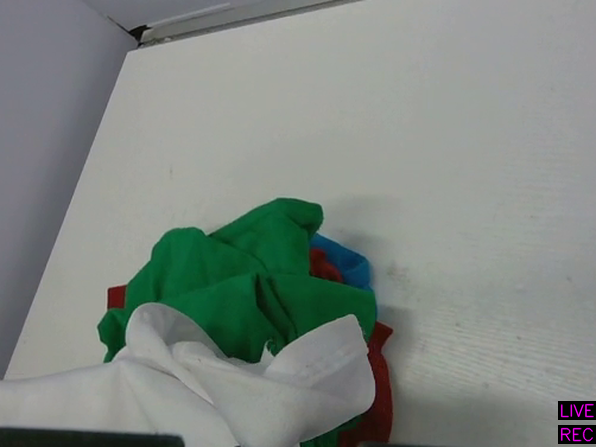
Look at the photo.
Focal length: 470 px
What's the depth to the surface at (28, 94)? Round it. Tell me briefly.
Maybe 62cm.
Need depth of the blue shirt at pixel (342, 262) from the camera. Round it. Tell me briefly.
Approximately 35cm.
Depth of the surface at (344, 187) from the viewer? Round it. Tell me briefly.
That's 37cm.
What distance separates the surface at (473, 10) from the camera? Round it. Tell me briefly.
Maybe 35cm.
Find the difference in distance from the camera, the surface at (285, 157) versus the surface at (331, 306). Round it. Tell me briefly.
The surface at (285, 157) is farther by 11cm.
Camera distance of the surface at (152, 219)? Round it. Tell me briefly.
47cm, roughly.
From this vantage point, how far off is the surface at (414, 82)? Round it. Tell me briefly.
Approximately 36cm.
